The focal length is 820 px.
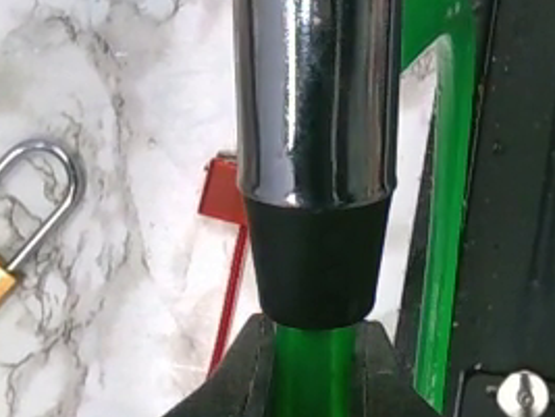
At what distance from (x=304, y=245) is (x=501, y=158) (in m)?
0.361

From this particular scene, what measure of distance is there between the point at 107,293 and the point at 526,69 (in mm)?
265

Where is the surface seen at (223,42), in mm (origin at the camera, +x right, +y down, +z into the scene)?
(-28, -91, 454)

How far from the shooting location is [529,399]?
440 mm

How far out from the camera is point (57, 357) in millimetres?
469

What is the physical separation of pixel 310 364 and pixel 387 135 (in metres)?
0.034

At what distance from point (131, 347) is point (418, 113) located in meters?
0.207

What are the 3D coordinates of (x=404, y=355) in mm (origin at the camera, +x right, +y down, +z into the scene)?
(73, 84, 456)

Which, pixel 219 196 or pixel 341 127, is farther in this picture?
pixel 219 196

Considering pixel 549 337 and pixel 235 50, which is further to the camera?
pixel 549 337

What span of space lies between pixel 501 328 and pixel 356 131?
1.225 feet

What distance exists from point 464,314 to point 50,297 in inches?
9.15

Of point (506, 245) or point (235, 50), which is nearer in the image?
point (235, 50)

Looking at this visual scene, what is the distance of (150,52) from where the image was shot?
1.500 feet

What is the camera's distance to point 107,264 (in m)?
0.464

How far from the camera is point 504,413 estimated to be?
44.8 cm

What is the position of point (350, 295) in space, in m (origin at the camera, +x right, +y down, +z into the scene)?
(0.010, 0.012, 0.112)

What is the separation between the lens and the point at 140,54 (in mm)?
458

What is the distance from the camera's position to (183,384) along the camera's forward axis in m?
0.464

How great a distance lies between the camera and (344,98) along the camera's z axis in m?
0.101

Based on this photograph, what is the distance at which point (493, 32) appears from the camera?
44.4cm
